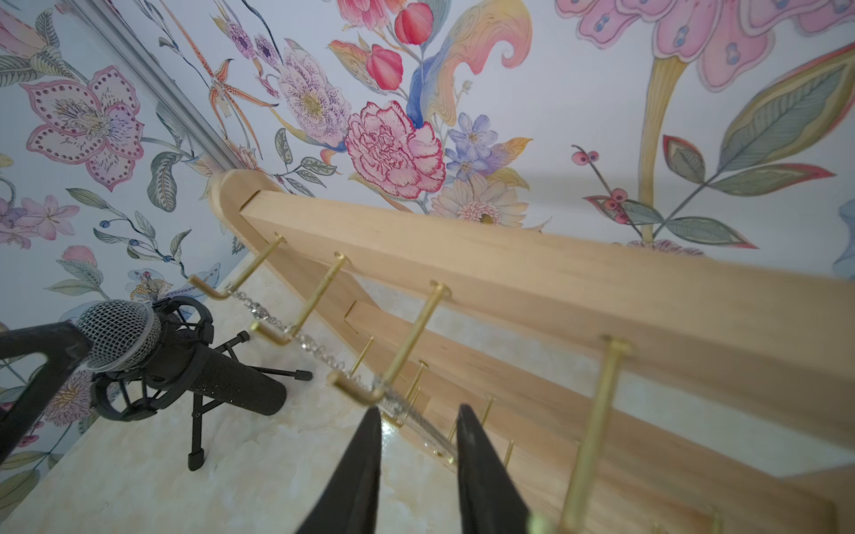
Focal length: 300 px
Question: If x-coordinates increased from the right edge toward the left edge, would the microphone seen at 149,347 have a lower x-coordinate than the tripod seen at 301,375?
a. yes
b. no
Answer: b. no

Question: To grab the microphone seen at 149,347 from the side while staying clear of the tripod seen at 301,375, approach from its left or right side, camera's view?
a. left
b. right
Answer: a. left

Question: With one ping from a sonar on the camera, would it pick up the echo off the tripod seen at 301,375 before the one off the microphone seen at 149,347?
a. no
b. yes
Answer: a. no

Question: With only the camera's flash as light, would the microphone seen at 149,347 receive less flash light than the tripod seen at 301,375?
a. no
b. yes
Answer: a. no

